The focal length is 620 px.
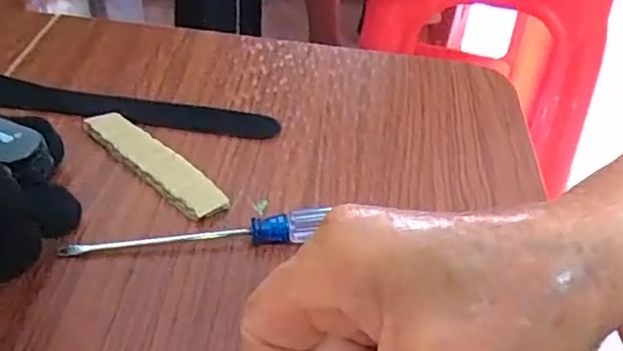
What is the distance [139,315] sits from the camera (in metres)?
0.233

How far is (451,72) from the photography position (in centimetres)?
38.0

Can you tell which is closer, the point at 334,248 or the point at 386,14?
the point at 334,248

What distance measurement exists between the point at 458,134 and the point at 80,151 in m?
0.193

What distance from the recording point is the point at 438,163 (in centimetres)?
31.3

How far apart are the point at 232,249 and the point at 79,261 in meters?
0.061

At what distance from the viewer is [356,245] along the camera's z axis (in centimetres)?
16.3

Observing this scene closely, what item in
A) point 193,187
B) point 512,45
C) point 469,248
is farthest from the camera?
point 512,45

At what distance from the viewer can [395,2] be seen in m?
0.822

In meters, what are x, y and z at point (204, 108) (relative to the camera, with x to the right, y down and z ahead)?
(-0.056, -0.035, 0.325)

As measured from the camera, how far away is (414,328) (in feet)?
0.515

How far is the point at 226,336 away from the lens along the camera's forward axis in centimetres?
23.0

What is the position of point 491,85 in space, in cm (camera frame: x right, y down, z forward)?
(10.8, -5.4, 37.2)

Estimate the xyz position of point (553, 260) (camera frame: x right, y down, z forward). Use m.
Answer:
(0.063, 0.022, 0.161)

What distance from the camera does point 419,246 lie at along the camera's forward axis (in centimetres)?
16.1

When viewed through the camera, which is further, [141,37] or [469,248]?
[141,37]

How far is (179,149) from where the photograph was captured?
299mm

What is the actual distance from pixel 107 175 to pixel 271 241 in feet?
0.287

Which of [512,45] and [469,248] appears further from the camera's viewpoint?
[512,45]

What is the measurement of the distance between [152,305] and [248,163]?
0.090 metres

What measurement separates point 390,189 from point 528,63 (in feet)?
2.877

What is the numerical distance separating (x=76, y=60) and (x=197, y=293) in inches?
7.27

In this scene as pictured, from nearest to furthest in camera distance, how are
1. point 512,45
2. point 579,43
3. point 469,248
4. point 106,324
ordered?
1. point 469,248
2. point 106,324
3. point 579,43
4. point 512,45
